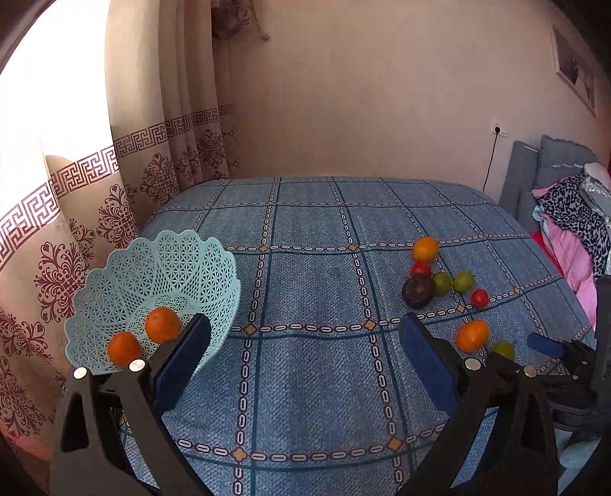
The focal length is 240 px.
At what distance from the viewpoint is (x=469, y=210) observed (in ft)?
1.342

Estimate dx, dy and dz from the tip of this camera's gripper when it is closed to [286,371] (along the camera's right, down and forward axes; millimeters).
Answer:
(-14, 73, 59)

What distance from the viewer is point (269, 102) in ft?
3.047

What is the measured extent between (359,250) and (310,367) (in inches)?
7.23

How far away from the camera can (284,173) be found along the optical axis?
115.1 cm

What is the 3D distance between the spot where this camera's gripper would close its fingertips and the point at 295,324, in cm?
10.5

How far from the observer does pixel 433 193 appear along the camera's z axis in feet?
1.575

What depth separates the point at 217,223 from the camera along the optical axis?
37.3cm

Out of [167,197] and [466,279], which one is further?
[167,197]

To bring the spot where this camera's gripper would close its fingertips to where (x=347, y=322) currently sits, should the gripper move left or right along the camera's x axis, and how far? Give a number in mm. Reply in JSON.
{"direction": "right", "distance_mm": 47}

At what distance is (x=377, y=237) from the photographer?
345 mm

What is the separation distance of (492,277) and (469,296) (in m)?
0.068

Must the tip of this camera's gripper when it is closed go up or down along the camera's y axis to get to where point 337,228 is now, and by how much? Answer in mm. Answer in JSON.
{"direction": "up", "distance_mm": 69}

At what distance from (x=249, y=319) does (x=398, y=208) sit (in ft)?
1.105

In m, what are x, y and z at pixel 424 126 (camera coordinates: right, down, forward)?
(0.627, -0.640, 0.974)

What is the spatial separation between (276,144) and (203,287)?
979mm

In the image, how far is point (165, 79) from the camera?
388 mm

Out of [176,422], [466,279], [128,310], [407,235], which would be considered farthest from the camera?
[407,235]

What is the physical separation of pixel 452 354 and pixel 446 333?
18.5 centimetres

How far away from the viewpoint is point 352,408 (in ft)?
0.541

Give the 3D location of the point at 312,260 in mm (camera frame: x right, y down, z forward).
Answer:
(12, 14, 310)

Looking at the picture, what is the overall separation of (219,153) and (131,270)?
619 mm

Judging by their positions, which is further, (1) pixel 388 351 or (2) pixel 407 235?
(2) pixel 407 235

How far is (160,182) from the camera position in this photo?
47.7 centimetres

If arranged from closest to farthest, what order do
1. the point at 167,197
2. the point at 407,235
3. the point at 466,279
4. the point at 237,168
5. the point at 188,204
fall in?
the point at 466,279 → the point at 407,235 → the point at 188,204 → the point at 167,197 → the point at 237,168

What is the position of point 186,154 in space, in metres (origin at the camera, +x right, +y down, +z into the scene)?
(-0.324, -0.268, 0.561)

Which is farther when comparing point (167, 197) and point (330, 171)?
point (330, 171)
